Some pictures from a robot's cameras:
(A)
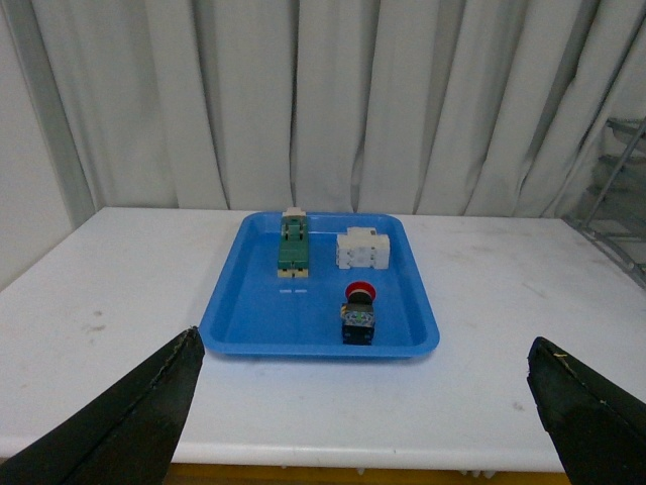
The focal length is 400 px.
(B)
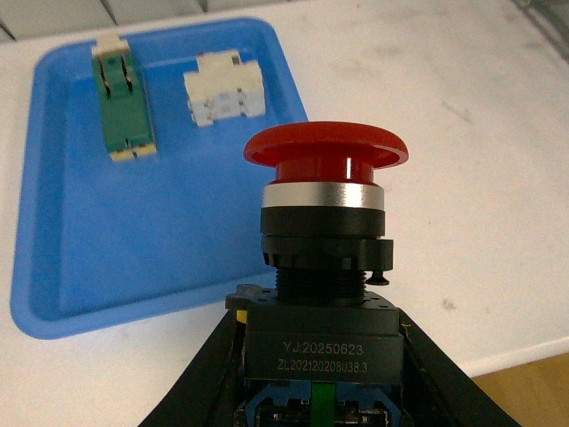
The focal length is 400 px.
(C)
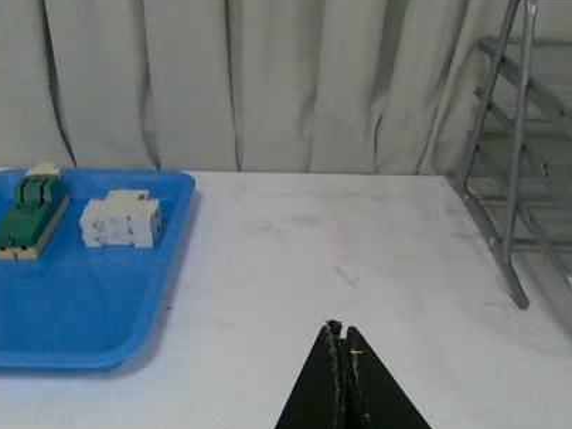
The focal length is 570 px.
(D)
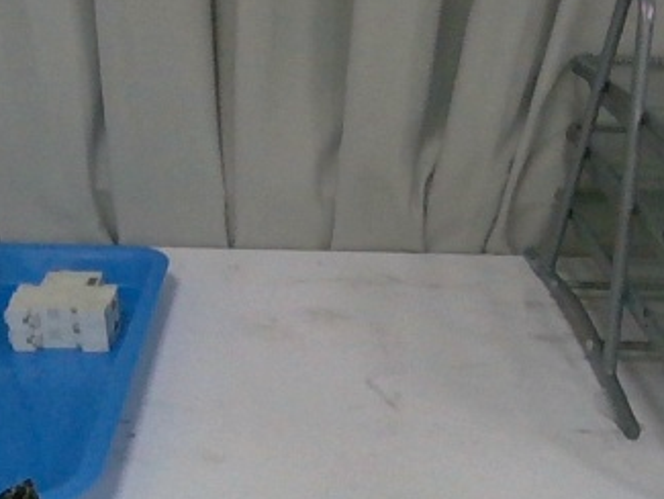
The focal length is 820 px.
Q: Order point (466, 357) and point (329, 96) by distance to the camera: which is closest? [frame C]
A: Point (466, 357)
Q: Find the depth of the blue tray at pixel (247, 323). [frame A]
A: 493 mm
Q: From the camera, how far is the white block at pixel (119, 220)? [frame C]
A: 576 mm
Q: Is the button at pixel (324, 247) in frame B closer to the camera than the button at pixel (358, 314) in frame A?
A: Yes
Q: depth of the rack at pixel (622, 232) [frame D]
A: 541 mm
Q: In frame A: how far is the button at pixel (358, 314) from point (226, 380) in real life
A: 159 mm
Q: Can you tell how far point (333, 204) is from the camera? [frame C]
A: 690 mm
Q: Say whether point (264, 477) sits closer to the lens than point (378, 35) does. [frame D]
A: Yes
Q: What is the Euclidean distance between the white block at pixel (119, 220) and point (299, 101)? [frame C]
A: 258 mm
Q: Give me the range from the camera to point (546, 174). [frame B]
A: 400 mm
